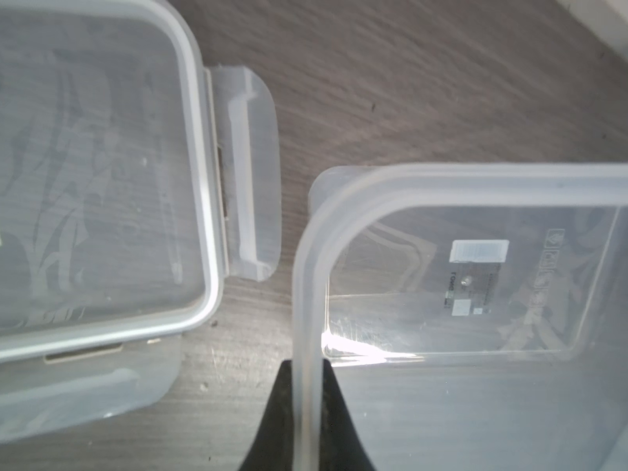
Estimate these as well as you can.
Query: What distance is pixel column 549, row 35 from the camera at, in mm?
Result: Approximately 168 mm.
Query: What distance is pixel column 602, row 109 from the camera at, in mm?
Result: Approximately 198 mm.
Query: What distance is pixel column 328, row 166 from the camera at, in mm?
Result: Approximately 145 mm.
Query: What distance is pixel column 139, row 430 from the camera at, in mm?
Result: Approximately 151 mm.
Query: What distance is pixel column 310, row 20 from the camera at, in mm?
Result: Approximately 123 mm.
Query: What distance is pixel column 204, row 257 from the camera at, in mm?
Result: Approximately 133 mm.
